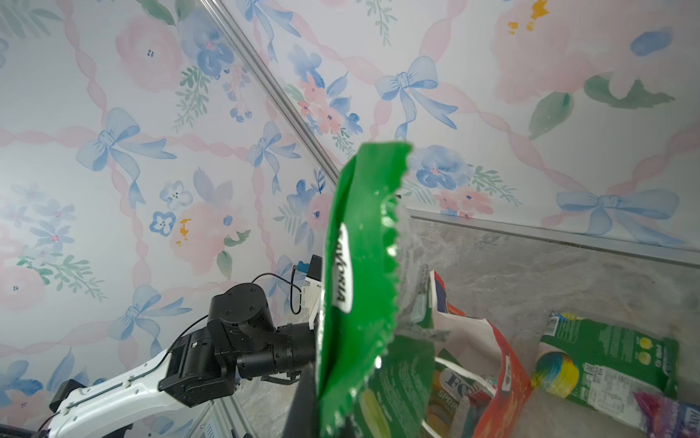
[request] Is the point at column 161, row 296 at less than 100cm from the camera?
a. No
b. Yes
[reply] b. Yes
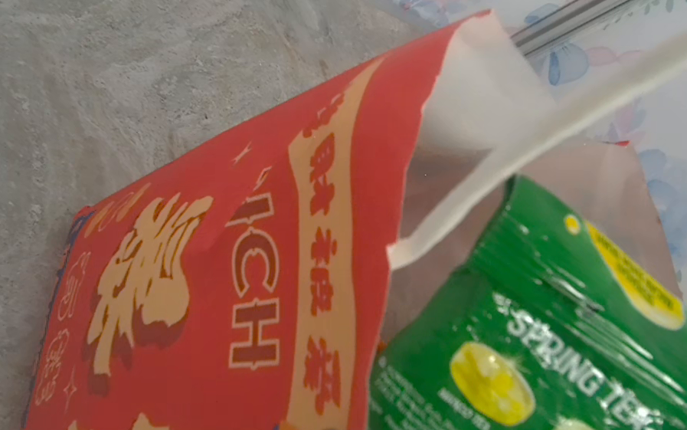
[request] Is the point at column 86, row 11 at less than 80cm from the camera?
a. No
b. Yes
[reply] b. Yes
